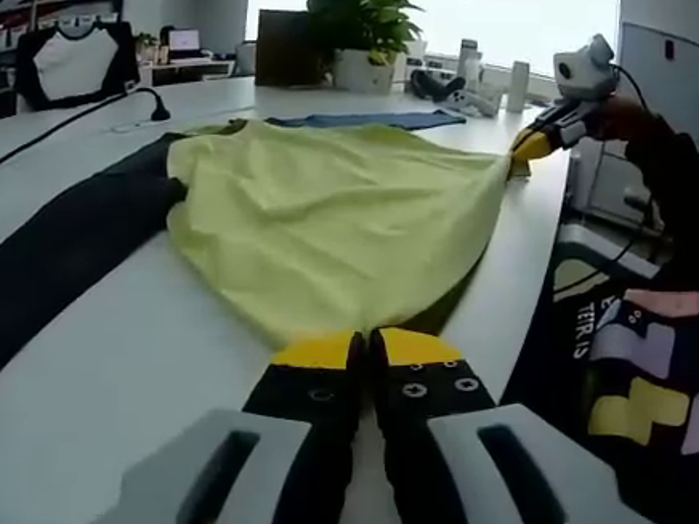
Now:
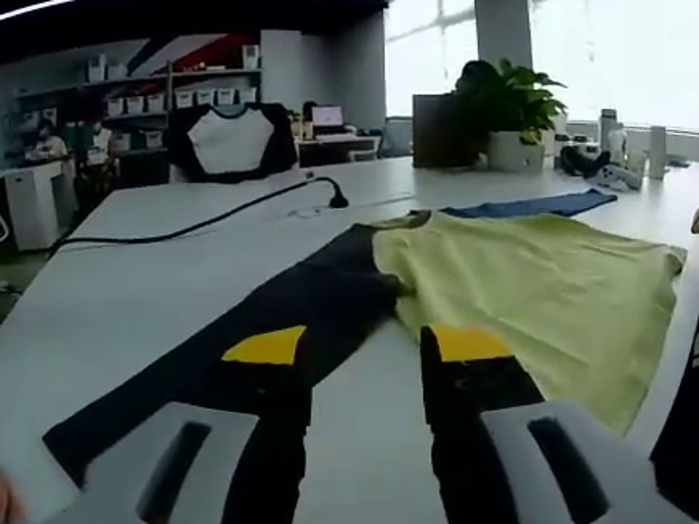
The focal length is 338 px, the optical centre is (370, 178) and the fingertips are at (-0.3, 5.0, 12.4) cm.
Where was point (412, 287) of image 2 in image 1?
[188, 188]
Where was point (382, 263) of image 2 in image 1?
[173, 167]
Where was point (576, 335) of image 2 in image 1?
[378, 247]
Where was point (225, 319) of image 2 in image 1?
[14, 238]
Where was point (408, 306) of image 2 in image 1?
[178, 210]
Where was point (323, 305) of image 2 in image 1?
[99, 214]
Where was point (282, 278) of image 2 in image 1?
[75, 189]
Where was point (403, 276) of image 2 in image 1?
[186, 178]
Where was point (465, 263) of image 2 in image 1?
[267, 169]
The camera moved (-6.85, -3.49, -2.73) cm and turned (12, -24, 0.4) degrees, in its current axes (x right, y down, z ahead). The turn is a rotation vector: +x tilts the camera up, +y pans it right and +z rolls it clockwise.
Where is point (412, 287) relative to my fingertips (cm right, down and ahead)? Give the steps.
Same point in image 1: (188, 188)
Lens distortion: too large to triangulate
Depth by eye ≈ 29.3 cm
Right of the camera ≈ 3.8 cm
Down from the camera ≈ 9.9 cm
Offset = (right, down, depth) - fingertips = (3.8, 9.9, 29.3) - (-0.3, 5.0, 12.4) = (4.1, 4.9, 16.9) cm
Between the fingers? no
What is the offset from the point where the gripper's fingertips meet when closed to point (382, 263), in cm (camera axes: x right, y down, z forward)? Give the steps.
Same point in image 1: (173, 167)
Lens distortion: too large to triangulate
Depth by eye ≈ 35.7 cm
Right of the camera ≈ 1.2 cm
Down from the camera ≈ 9.2 cm
Offset = (right, down, depth) - fingertips = (1.2, 9.2, 35.7) - (-0.3, 5.0, 12.4) = (1.5, 4.2, 23.3) cm
Between the fingers? no
